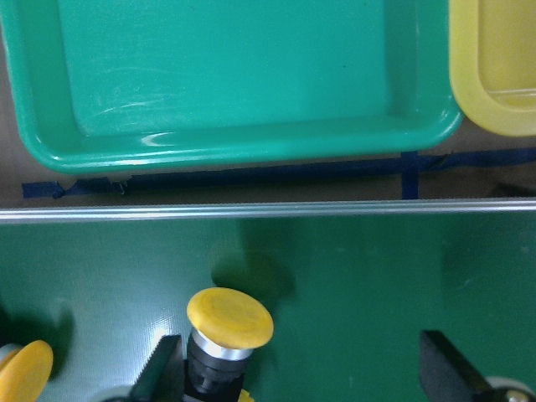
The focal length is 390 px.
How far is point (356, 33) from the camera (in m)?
0.23
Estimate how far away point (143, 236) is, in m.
0.18
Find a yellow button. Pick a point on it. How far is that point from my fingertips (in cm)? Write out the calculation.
Where the fingertips would meet: at (298, 341), depth ≈ 16.0 cm
Yellow button: at (228, 316), depth ≈ 17.1 cm
Ahead = object depth - fingertip depth = 17.1 - 16.0 = 1.1 cm
Right of the fingertips ≈ -3.0 cm
Down from the fingertips ≈ -0.7 cm
Distance = sqrt(ahead^2 + right^2 + down^2) = sqrt(1.1^2 + (-3.0)^2 + (-0.7)^2) = 3.3 cm
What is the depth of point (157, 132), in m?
0.24
